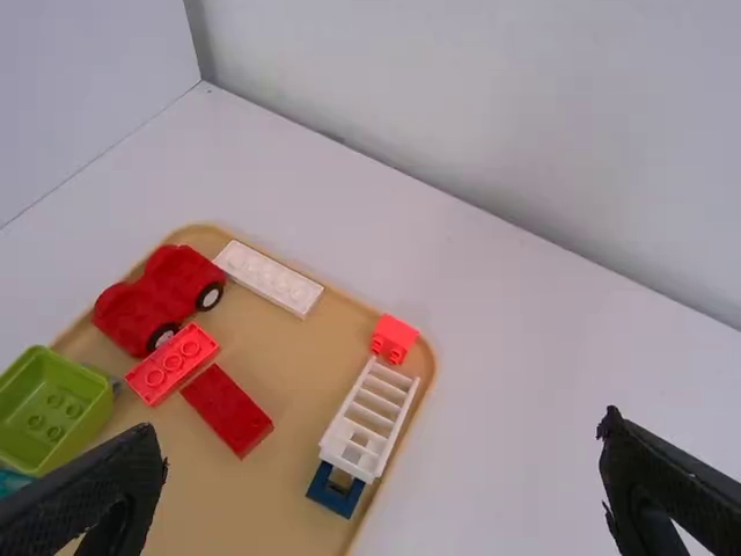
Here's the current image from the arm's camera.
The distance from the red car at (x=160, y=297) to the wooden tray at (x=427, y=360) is 22.1 centimetres.
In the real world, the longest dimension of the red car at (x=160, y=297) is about 9.4 centimetres.
